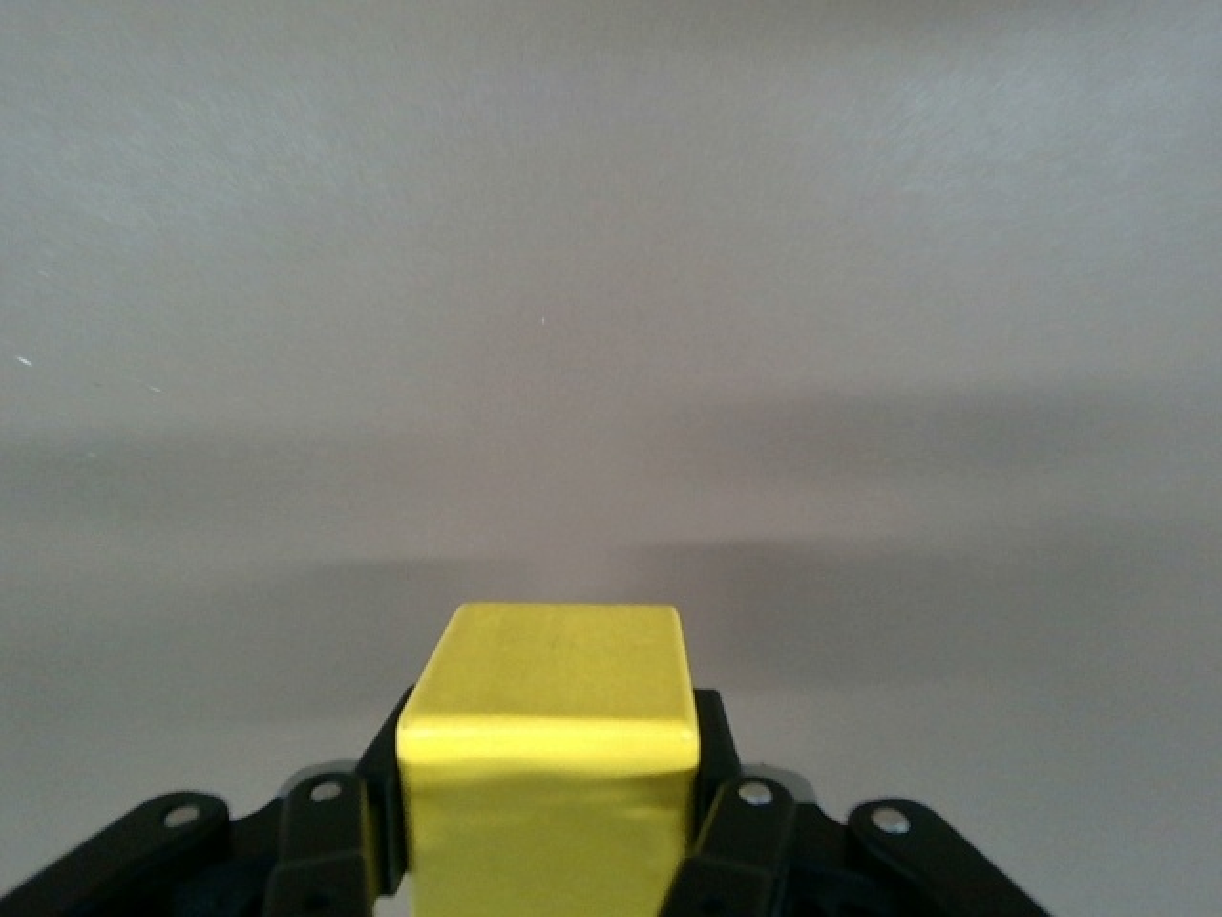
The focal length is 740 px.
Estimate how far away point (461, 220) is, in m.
0.241
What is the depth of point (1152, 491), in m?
0.271
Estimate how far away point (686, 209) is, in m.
0.242
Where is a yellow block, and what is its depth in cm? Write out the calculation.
Position in the image: (548, 740)
Endpoints: (400, 760), (697, 760)
Size in the image = 697 - 400 = 297 px
Physical size: about 5.1 cm
Distance from the camera = focal length * physical size / size in the image = 740 * 5.1 / 297 = 12.7 cm
